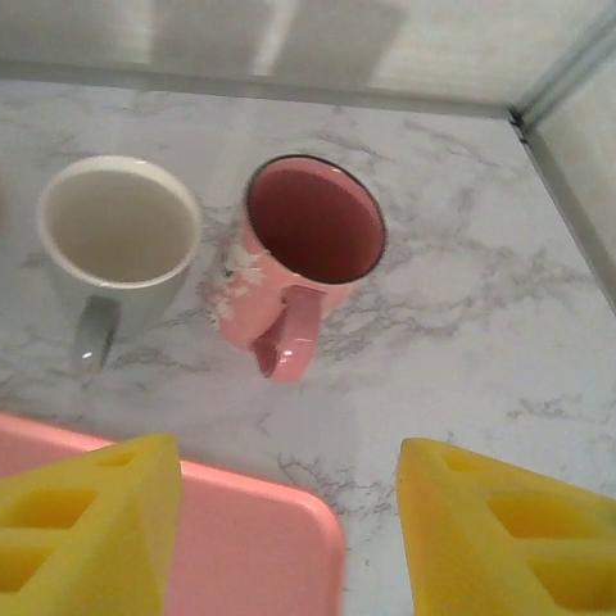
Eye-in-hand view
> Straight-line distance from the fingertips of the gripper to the pink mug at pixel (308, 257): greater than 0.1 m?
Yes
> Can you tell me if the white mug at pixel (121, 231) is right or left of the pink mug at pixel (308, 257) in this shot?
Left
> Please say whether the tray at pixel (5, 443) appears left or right of the pink mug at pixel (308, 257) in the photo.
Left
